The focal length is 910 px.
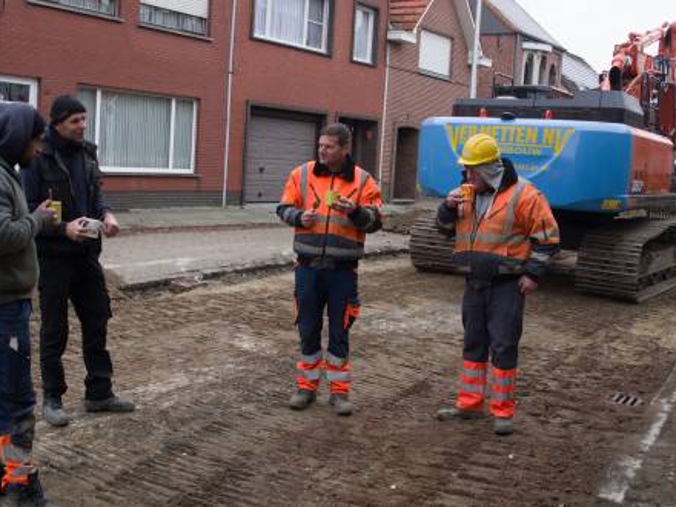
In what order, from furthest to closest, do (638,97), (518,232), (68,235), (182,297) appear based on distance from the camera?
(638,97), (182,297), (518,232), (68,235)

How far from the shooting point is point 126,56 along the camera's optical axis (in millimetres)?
16753

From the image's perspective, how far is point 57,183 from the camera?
533 cm

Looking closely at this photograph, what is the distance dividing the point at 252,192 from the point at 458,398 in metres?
14.5

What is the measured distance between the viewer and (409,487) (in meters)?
4.72

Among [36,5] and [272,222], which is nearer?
[36,5]

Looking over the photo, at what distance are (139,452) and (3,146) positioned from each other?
186cm

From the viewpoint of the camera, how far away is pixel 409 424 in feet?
19.1

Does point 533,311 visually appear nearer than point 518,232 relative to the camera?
No

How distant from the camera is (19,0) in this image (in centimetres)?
1490

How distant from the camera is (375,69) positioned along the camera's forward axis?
23.1 m

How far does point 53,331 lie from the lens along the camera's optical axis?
5.47 meters

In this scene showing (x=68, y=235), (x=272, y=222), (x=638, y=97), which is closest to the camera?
(x=68, y=235)

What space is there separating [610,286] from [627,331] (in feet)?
5.44

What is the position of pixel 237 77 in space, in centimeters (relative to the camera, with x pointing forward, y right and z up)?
(1906, -209, 366)

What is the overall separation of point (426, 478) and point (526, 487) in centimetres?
53

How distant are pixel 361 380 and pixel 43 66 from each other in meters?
10.7

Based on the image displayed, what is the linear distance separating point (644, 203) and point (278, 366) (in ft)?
19.3

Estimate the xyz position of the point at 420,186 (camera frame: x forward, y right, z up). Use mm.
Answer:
(11208, 1011, 822)

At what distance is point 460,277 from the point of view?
12289 millimetres

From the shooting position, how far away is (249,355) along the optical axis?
733 cm

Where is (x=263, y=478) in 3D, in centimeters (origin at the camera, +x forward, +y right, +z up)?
(476, -39, -117)

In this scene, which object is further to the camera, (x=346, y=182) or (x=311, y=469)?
(x=346, y=182)
